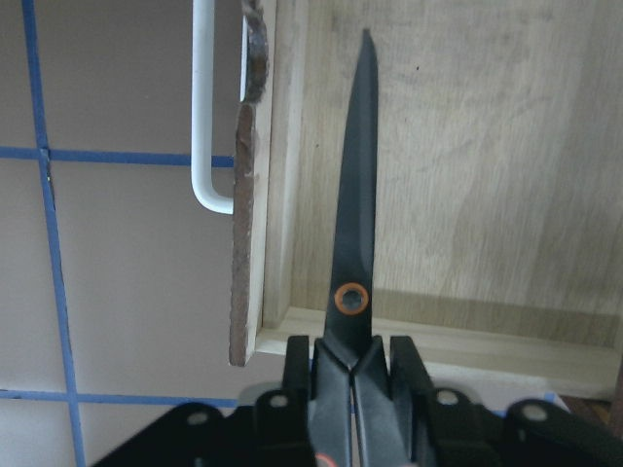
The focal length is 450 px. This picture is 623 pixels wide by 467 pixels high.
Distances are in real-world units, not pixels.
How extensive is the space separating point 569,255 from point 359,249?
0.19 meters

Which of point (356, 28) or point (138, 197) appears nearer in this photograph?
point (356, 28)

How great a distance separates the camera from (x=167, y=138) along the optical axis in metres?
0.39

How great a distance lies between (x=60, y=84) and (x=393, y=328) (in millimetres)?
339

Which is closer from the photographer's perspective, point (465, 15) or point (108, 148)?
point (465, 15)

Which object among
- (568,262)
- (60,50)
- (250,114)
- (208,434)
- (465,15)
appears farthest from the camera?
(60,50)

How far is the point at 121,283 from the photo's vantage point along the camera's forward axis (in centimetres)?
41.6

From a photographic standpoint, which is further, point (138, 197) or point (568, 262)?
point (138, 197)

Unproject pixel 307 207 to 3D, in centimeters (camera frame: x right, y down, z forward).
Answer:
(-0.5, -1.6, 28.5)

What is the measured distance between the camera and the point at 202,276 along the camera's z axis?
1.353 feet

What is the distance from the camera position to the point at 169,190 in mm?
397

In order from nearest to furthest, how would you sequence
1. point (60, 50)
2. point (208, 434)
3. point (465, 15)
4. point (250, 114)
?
point (208, 434)
point (250, 114)
point (465, 15)
point (60, 50)

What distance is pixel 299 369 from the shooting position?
0.436ft

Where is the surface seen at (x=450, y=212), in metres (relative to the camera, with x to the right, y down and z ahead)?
(0.081, -0.012, 0.271)

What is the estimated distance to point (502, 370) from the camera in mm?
250

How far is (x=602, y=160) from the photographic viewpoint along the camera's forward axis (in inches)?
10.12

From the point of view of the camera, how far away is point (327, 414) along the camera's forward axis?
0.437ft

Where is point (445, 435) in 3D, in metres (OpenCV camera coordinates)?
(0.027, 0.042, 0.094)

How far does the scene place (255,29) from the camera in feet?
0.69

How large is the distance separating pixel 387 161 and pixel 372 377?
160mm

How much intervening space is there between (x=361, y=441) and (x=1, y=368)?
451 millimetres

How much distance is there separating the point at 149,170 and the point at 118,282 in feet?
0.36
